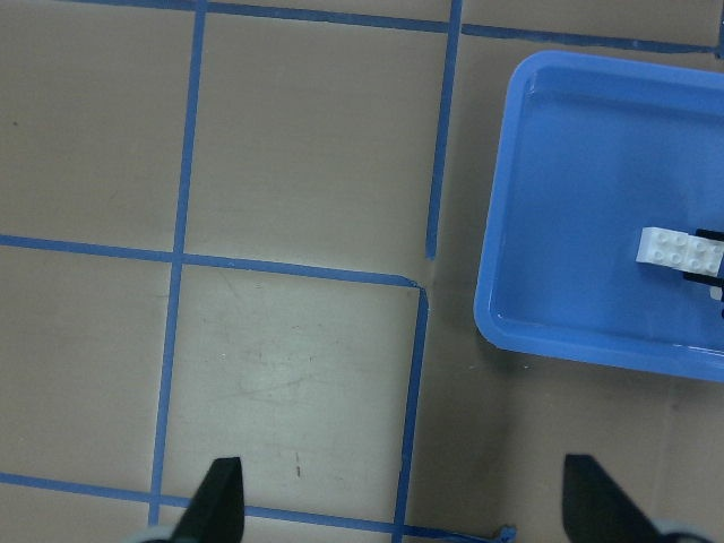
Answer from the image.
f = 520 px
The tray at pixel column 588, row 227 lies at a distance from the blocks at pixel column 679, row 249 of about 3 inches.
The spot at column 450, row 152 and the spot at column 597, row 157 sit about 5 inches from each other.
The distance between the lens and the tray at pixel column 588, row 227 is 19 inches.
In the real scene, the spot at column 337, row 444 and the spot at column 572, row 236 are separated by 12 inches, point to point.
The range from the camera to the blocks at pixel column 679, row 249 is 18 inches.
